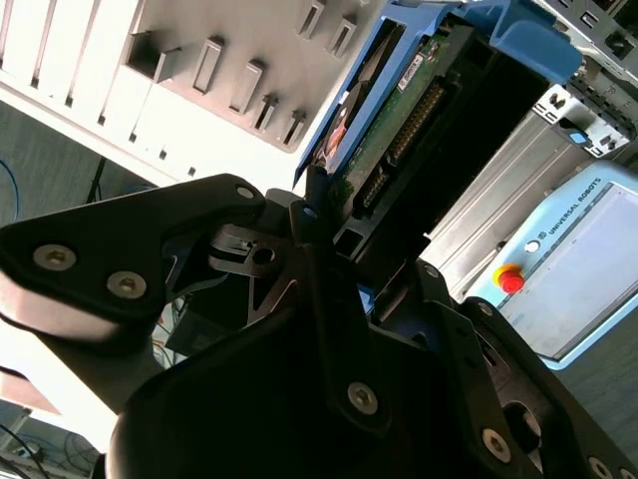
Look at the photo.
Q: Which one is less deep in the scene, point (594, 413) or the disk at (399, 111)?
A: disk at (399, 111)
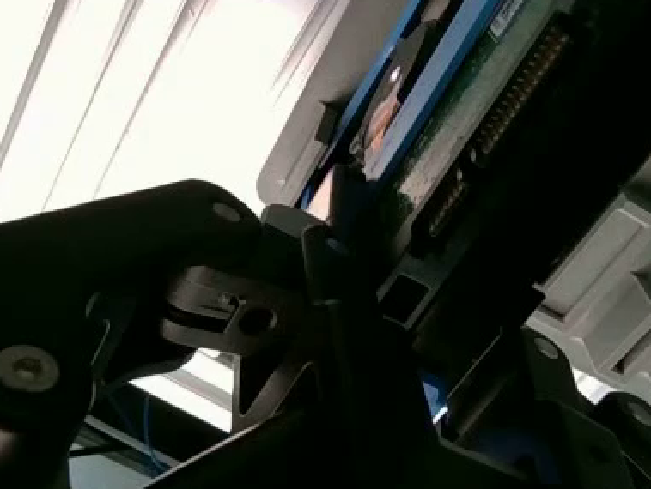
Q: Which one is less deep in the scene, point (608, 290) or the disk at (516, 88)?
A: disk at (516, 88)
